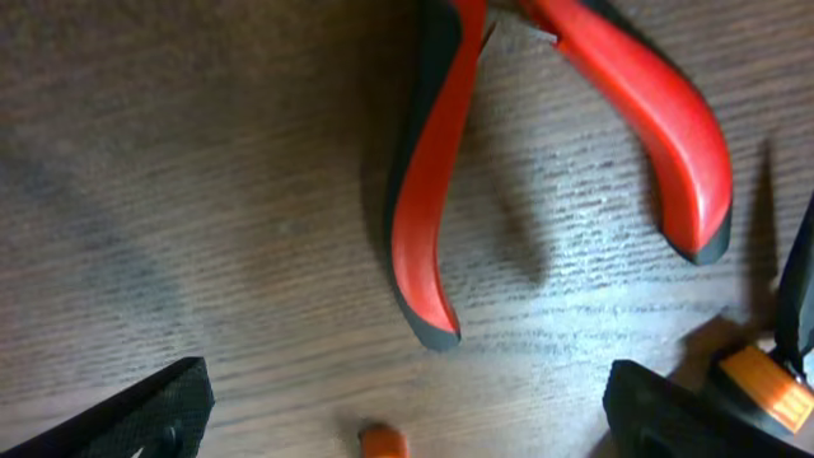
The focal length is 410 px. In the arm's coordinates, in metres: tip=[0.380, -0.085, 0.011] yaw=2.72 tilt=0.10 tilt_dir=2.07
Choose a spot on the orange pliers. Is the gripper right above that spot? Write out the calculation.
Orange pliers: pixel (617, 57)
Where the gripper would land: (397, 320)
Gap right in the image ≈ 0.038 m
Gap up in the image ≈ 0.067 m
Image right, in the arm's axes = (cos(yaw), sin(yaw)) = (cos(2.72), sin(2.72)) = (-0.912, 0.409)
Image up, in the arm's axes = (-sin(yaw), cos(yaw)) = (-0.409, -0.912)
Move = gap right × image right + gap up × image up = 0.038 × (-0.912, 0.409) + 0.067 × (-0.409, -0.912) = (-0.062, -0.046) m
Target = tip + move = (0.380, -0.085) + (-0.062, -0.046) = (0.318, -0.131) m
Length of the move = √((-0.062)² + (-0.046)²) = 0.077 m
Lined up (within 0.02 m)? 0.077 ≥ 0.02, so no
